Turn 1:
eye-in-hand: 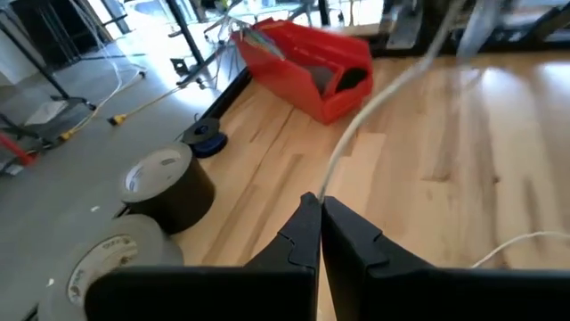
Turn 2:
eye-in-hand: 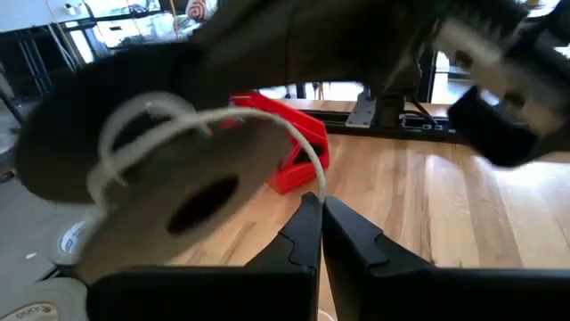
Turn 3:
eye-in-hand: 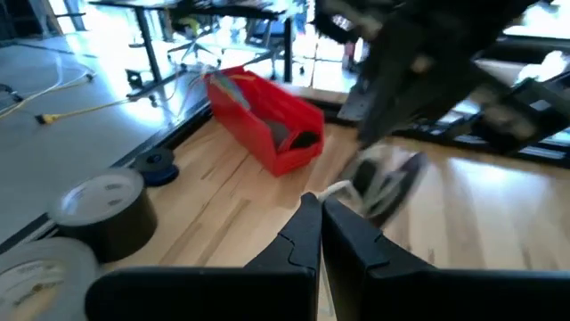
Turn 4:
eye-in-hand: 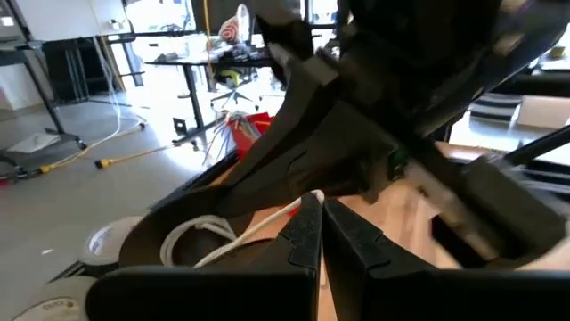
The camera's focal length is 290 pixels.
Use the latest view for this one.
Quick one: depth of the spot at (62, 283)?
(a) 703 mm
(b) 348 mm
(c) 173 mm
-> b
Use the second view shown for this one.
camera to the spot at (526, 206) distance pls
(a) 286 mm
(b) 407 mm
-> b
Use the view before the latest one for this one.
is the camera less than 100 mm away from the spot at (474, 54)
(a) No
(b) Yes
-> a
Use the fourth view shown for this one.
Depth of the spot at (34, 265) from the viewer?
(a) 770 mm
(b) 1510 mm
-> b
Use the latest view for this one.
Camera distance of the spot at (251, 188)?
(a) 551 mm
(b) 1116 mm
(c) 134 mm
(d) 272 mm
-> c
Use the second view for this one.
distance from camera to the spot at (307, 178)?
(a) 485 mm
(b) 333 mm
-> a
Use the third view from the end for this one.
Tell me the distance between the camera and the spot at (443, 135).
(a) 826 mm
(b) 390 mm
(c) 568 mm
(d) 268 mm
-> c
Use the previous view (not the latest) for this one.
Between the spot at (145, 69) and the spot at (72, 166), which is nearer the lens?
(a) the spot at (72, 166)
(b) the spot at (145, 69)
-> a
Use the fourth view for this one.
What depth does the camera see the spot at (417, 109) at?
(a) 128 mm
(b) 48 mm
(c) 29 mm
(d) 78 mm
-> a
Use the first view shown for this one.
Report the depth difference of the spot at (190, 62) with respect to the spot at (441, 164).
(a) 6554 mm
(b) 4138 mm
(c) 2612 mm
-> c
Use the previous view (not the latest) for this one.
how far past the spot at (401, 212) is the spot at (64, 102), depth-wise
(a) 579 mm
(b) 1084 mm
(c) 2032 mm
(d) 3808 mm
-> c
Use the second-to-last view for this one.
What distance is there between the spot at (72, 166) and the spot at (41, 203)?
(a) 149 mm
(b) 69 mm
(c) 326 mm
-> c
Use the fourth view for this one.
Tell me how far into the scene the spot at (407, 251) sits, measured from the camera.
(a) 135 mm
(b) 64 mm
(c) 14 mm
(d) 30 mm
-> b
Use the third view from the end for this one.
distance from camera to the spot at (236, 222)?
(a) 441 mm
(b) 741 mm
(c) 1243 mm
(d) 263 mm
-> a
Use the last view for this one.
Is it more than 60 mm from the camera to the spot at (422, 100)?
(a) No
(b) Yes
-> b
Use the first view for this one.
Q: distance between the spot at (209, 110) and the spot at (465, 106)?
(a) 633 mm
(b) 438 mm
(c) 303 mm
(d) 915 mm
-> b
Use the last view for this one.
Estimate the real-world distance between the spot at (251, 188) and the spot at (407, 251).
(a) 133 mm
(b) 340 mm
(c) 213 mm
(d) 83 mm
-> d
